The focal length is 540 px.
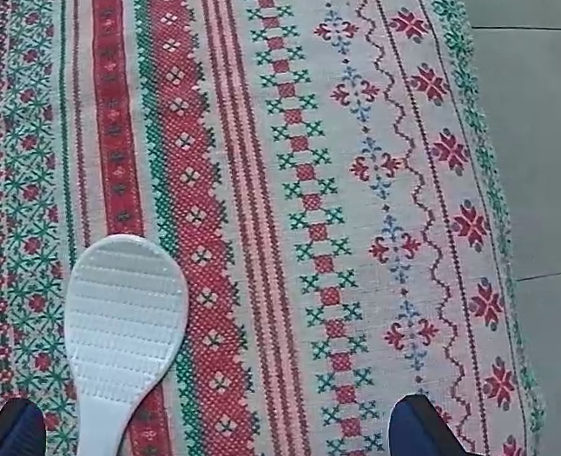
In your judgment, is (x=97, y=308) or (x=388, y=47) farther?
(x=388, y=47)

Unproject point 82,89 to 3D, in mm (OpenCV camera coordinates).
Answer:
(-80, -58, 204)

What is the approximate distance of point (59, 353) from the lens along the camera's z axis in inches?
7.01

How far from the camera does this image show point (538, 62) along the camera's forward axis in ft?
1.87

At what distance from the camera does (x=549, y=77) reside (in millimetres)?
565

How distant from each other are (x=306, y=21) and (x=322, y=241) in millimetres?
93

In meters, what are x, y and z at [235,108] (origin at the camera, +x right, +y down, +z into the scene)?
(-0.016, -0.046, 0.200)

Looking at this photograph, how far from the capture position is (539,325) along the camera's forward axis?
1.605 ft

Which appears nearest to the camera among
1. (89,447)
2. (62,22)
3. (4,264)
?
(89,447)

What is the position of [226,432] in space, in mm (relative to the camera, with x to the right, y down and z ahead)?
(-17, 69, 171)

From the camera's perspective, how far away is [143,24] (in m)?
0.21

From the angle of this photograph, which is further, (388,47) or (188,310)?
(388,47)

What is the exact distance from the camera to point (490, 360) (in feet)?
0.57

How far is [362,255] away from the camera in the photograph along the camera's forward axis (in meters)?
0.18

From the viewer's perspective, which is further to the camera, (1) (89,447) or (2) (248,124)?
(2) (248,124)

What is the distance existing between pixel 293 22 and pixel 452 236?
0.11 meters

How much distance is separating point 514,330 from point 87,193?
170mm

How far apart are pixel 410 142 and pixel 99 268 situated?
12.2 centimetres

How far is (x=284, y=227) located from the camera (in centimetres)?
18.8

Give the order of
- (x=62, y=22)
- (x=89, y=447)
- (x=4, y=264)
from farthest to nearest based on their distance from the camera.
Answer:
1. (x=62, y=22)
2. (x=4, y=264)
3. (x=89, y=447)

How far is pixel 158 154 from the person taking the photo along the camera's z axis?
19.6 cm

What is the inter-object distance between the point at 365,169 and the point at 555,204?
42.3cm
